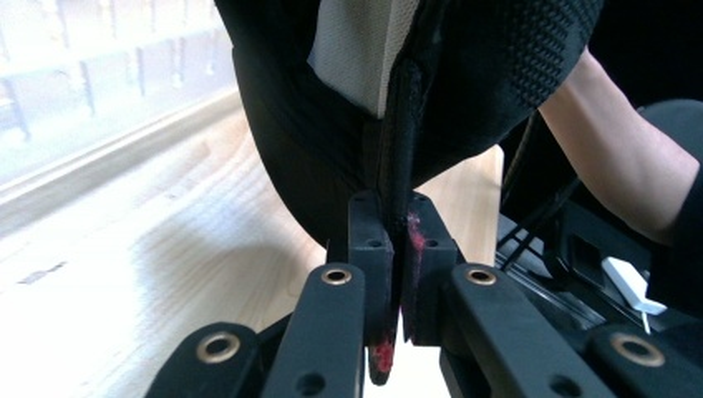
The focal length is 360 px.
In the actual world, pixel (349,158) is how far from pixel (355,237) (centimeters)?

5.0 centimeters

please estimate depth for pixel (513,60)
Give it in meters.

0.074 meters

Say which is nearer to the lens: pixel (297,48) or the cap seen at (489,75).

the cap seen at (489,75)

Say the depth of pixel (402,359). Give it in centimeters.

23.0 centimeters

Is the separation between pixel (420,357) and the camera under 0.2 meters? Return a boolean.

false

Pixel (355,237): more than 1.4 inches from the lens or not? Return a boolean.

true

